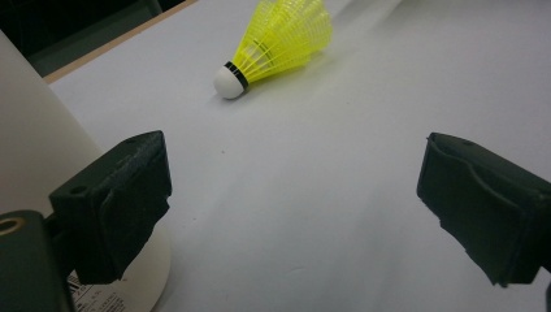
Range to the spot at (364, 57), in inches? Depth: 10in.
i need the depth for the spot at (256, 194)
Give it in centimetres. That's 17cm.
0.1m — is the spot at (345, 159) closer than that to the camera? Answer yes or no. no
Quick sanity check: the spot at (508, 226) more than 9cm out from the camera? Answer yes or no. no
